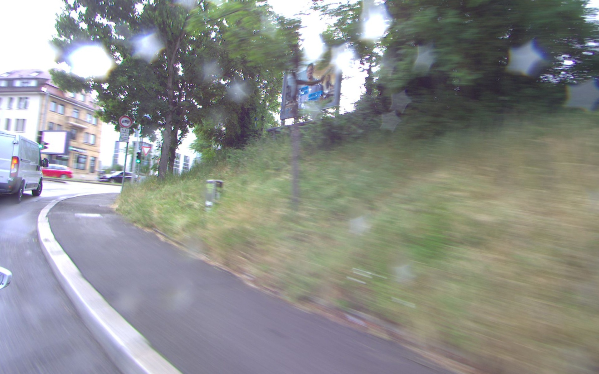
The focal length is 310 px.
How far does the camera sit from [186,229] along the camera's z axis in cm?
667

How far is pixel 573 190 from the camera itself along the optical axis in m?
4.02

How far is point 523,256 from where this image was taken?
10.6ft

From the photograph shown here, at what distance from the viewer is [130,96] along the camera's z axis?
15031mm

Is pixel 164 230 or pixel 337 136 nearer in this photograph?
pixel 164 230

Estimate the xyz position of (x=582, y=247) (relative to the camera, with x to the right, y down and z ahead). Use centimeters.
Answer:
(312, 55, 341)

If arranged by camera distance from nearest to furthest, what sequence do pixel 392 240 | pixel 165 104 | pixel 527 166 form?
pixel 392 240 → pixel 527 166 → pixel 165 104

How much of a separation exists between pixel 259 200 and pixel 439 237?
155 inches

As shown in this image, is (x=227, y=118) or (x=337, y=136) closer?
(x=337, y=136)

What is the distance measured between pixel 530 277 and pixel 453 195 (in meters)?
1.66

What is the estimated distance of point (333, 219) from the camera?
5.88 m

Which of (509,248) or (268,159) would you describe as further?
(268,159)

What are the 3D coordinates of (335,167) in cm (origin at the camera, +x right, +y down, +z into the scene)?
(95, -72, 836)

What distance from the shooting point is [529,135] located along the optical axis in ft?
19.0

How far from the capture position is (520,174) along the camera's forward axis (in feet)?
16.3

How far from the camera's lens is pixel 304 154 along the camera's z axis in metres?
10.9

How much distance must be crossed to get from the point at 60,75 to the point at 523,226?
649 inches

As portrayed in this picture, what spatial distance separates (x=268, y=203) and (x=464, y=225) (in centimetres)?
403

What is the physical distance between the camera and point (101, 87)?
46.9ft

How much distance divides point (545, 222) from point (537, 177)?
1.25m

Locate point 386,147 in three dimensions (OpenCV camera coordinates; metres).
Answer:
(2.34, -1.26, 8.42)

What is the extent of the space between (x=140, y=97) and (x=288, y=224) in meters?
13.0

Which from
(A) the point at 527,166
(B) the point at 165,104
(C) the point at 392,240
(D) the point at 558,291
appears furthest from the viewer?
(B) the point at 165,104
